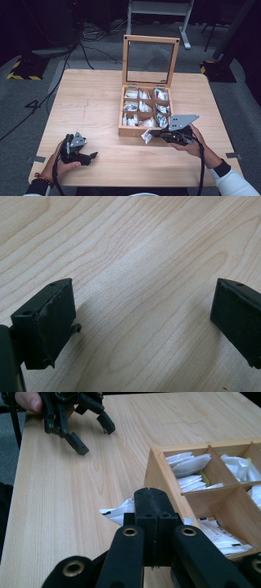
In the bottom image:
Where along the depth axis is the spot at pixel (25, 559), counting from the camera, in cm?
I'd estimate 21 centimetres.
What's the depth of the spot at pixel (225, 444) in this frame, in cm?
24 centimetres from the camera.
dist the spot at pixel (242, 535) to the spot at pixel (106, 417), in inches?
Somewhere around 12 inches.
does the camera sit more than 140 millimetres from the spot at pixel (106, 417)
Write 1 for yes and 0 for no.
1
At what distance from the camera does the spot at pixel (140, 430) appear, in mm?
Looks like 378 millimetres.
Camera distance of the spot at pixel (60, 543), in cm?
Estimated at 22 centimetres.
